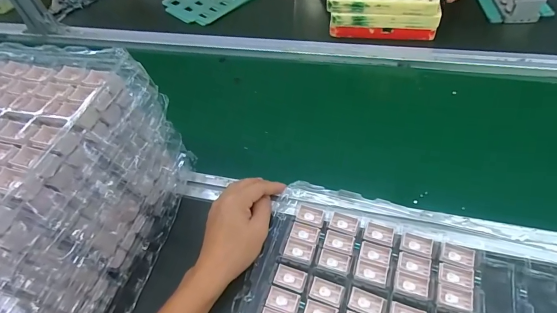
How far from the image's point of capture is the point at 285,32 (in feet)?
3.256

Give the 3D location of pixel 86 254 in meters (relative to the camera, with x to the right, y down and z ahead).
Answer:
(-0.185, 0.094, 0.333)

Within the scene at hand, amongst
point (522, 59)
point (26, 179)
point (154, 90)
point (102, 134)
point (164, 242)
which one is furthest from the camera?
point (522, 59)

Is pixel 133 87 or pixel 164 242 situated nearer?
pixel 133 87

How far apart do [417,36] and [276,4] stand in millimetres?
453

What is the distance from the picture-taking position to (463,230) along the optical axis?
39.1cm

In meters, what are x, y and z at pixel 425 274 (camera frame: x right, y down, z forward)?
(0.161, 0.129, 0.375)

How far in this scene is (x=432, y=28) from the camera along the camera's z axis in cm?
62.5

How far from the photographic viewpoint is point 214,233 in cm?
38.0

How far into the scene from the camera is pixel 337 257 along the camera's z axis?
400 mm

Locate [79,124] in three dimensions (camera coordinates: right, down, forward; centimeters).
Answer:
(-18.3, -2.9, 31.4)

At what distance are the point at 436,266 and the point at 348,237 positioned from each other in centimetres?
9.8

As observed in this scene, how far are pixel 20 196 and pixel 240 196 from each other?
199 millimetres

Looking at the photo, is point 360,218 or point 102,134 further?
point 360,218

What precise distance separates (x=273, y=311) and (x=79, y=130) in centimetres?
26.8

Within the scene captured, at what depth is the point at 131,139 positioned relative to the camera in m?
0.370

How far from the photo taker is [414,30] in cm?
63.8

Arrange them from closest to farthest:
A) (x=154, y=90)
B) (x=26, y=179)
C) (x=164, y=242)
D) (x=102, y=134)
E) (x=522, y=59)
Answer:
1. (x=26, y=179)
2. (x=102, y=134)
3. (x=154, y=90)
4. (x=164, y=242)
5. (x=522, y=59)

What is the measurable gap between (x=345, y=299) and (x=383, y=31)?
0.506 metres

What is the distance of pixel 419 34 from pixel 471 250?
0.426 m

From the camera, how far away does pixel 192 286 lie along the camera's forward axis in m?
0.351

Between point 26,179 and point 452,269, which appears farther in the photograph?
point 452,269

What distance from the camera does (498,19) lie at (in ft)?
2.167
